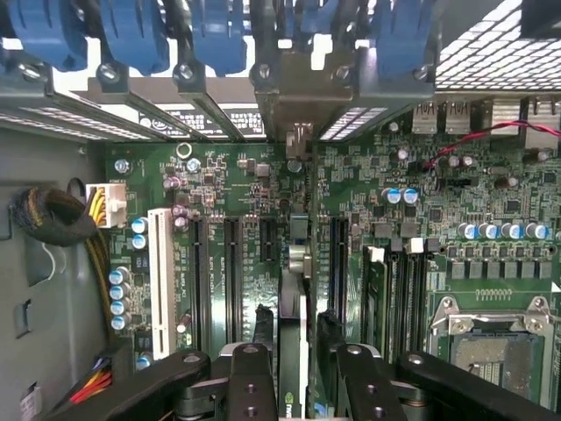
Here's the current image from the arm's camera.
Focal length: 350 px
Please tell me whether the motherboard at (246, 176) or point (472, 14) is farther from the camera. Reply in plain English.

The motherboard at (246, 176) is further.

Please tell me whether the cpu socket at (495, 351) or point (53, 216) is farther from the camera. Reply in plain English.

The cpu socket at (495, 351) is further.

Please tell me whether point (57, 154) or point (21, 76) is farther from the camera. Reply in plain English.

Point (57, 154) is further.

